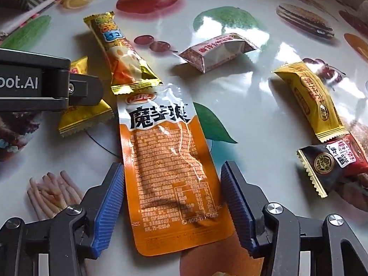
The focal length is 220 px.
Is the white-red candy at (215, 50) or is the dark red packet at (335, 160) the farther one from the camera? the white-red candy
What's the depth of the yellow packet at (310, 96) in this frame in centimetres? 13.7 cm
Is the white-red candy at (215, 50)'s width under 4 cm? yes
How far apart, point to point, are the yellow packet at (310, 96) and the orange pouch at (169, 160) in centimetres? 11.2 cm
